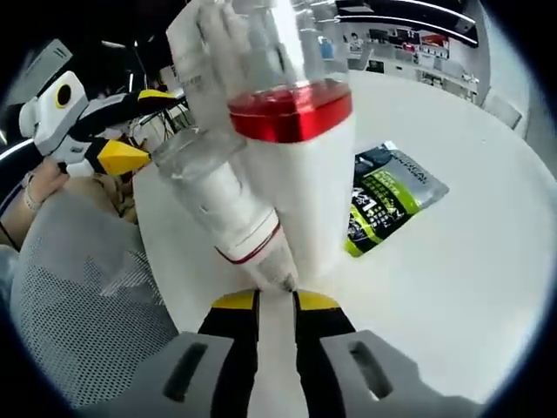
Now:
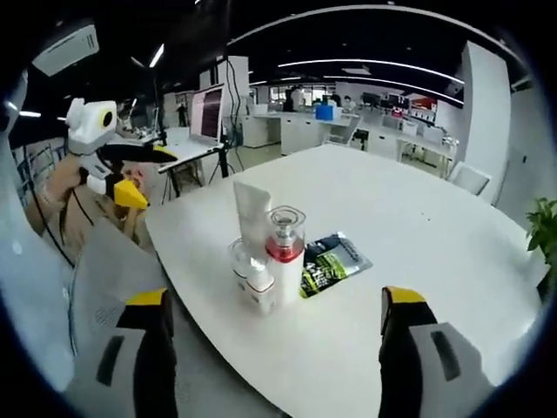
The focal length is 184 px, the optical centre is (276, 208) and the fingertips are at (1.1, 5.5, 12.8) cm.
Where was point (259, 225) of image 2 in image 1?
[218, 83]
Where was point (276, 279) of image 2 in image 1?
[280, 209]
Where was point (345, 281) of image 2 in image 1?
[417, 218]
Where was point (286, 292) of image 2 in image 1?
[319, 237]
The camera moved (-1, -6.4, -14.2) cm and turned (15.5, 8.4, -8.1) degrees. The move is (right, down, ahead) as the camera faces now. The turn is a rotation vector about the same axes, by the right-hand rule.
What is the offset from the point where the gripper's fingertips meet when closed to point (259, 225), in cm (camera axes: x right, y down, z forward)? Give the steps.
Same point in image 1: (218, 83)
Lens distortion: too large to triangulate
Depth ≈ 21.1 cm
Right of the camera = (x − centre x) × depth ÷ focal length = (259 − 276) × 21.1 ÷ 184 = -1.9 cm
Down from the camera = (y − centre y) × depth ÷ focal length = (225 − 208) × 21.1 ÷ 184 = 1.9 cm
From the fingertips = (right, down, depth) − fingertips = (-1.9, 1.9, 21.1) − (1.1, 5.5, 12.8) = (-3.0, -3.6, 8.3) cm
Would the fingertips close on that exact spot? no
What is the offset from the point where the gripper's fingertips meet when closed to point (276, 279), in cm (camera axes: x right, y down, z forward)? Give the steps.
Same point in image 1: (280, 209)
Lens distortion: small
Without the rotation = (280, 209) rotated by (-15.5, -8.4, 8.1) degrees = (249, 259)
Disparity in x = 249 − 276 = -27 px
Pixels from centre = 249 − 276 = -27 px
Depth = (focal length × move right − pixels from centre × move ahead) ÷ disparity = (184 × (-1) − (-27) × (-14.2)) ÷ (-27) = (-184 − 383.4) ÷ (-27) = -567.4 ÷ (-27) = 21.0 cm
Right of the camera ≈ -0.1 cm
Down from the camera ≈ 8.5 cm
From the fingertips = (right, down, depth) − fingertips = (-0.1, 8.5, 21.0) − (1.1, 5.5, 12.8) = (-1.2, 3.0, 8.2) cm
Would the fingertips close on that exact spot? no
